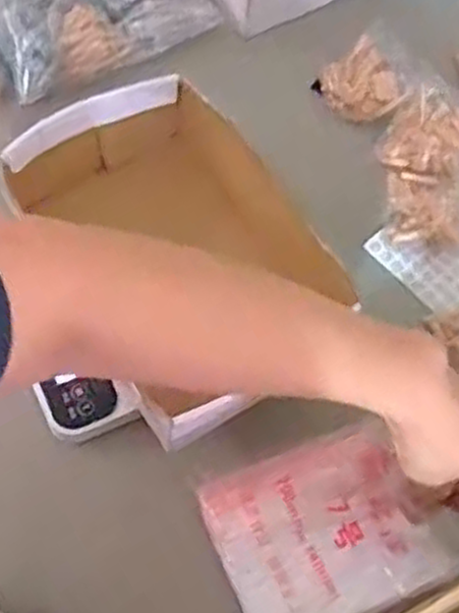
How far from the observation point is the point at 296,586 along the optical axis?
1.751 ft

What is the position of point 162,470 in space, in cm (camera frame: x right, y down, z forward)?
(-4.9, 12.1, 57.6)

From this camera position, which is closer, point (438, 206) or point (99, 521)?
point (99, 521)

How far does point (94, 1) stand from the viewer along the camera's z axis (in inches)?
27.87

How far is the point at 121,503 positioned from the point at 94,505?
20mm

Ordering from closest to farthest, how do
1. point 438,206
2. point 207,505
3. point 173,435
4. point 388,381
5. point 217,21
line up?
point 388,381, point 173,435, point 207,505, point 438,206, point 217,21

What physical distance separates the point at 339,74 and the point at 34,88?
10.67 inches

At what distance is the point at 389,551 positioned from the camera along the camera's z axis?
54.5cm

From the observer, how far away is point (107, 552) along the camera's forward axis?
55.9 centimetres

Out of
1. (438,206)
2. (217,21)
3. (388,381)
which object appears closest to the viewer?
(388,381)

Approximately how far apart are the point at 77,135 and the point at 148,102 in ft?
0.194

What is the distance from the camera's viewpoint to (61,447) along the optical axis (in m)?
0.576

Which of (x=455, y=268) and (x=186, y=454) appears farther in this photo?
(x=455, y=268)

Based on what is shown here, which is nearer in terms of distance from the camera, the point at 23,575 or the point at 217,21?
the point at 23,575

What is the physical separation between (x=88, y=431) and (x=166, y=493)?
73 mm

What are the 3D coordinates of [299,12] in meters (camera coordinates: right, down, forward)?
(0.068, -0.283, 0.787)

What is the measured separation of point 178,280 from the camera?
34.9cm

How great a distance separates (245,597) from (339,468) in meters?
0.110

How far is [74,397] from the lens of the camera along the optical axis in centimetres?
57.5

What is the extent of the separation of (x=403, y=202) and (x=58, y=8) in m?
0.342

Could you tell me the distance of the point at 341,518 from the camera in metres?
0.552

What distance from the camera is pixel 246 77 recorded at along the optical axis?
2.659 feet

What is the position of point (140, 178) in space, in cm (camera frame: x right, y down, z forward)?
(-7.3, -10.4, 65.9)
